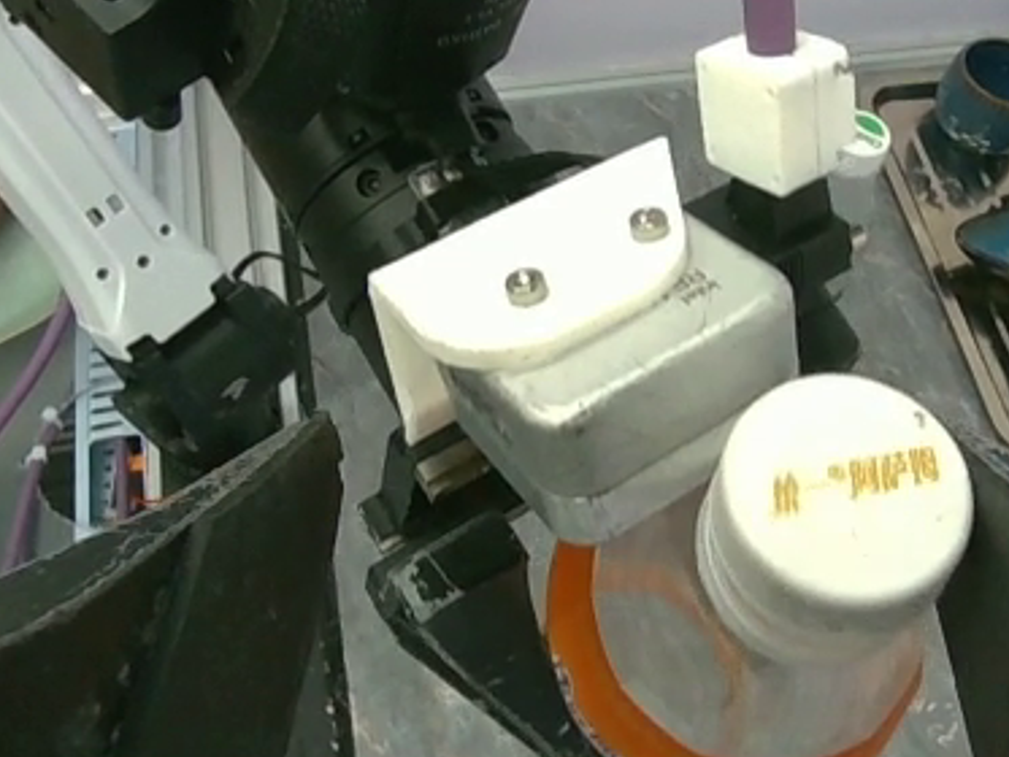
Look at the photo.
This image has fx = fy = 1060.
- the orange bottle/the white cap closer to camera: The white cap.
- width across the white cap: 2.7 centimetres.
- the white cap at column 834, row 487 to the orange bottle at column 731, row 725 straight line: 5.5 centimetres.
